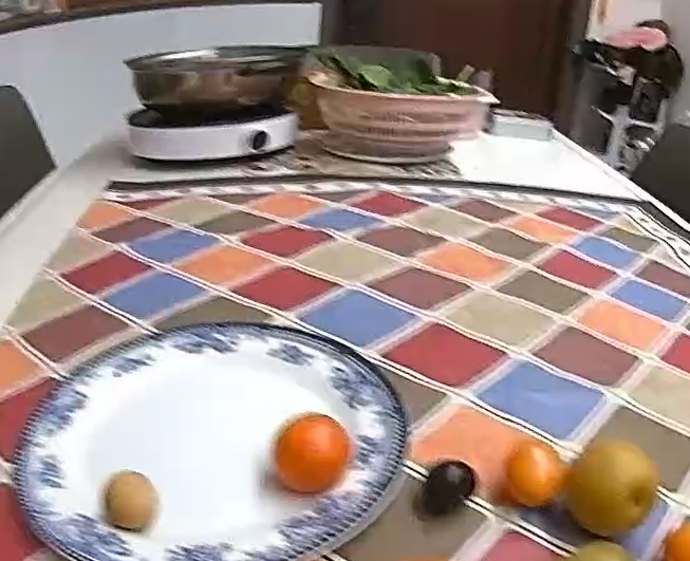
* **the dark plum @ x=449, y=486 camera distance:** 297 mm
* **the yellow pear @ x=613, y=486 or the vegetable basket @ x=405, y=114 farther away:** The vegetable basket
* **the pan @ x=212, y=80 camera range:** 825 mm
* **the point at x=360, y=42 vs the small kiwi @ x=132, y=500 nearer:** The small kiwi @ x=132, y=500
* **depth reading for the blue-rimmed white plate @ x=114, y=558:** 257 mm
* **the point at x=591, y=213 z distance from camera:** 775 mm
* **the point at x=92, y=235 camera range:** 645 mm
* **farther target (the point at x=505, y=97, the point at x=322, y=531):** The point at x=505, y=97
